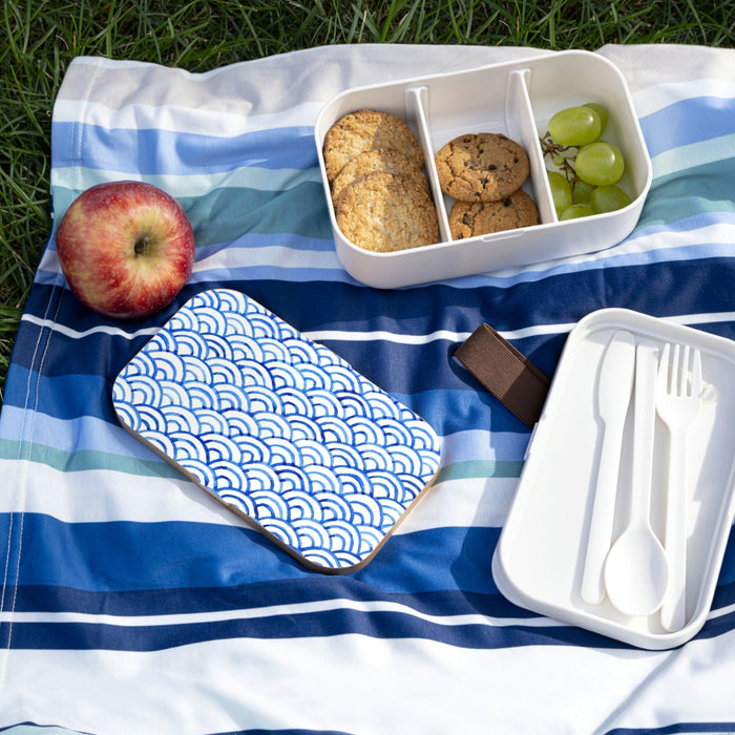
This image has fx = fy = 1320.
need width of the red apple ~76 millimetres
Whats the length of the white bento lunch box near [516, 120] ~179 millimetres
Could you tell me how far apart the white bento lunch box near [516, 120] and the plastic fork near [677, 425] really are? ~198 millimetres
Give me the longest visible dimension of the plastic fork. ~150 millimetres
